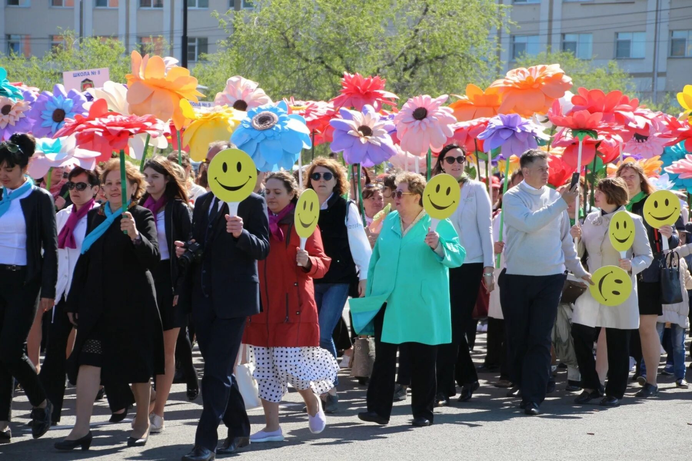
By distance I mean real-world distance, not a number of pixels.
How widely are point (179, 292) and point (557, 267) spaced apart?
4.26 metres

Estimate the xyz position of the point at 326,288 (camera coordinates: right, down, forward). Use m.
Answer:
(-0.14, 0.44, 15.26)

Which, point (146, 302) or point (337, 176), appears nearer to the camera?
point (146, 302)

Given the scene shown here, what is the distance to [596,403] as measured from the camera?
1627cm

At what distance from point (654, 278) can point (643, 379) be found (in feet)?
3.06

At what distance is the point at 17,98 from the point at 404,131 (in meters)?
3.41

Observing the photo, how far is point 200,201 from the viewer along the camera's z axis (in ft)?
40.1

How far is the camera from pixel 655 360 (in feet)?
56.6

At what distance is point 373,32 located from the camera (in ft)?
177

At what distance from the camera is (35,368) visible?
1384 cm

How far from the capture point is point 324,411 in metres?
15.4

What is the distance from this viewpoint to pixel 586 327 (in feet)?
54.4

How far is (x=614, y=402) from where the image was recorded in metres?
16.2

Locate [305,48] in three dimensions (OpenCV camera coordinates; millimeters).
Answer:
(-1070, -4811, 53469)

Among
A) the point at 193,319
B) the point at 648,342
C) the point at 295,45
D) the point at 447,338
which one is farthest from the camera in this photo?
the point at 295,45

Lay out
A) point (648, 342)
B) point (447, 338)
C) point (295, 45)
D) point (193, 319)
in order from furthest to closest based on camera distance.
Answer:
1. point (295, 45)
2. point (648, 342)
3. point (447, 338)
4. point (193, 319)

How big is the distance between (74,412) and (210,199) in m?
3.44

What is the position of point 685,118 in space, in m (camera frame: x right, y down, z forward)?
(3.51, -1.16, 21.00)

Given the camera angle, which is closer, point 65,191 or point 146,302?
point 146,302

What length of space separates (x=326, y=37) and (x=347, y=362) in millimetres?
33780

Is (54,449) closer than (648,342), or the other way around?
(54,449)

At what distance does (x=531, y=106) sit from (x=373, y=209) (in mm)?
2843

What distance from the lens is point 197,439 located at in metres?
11.5
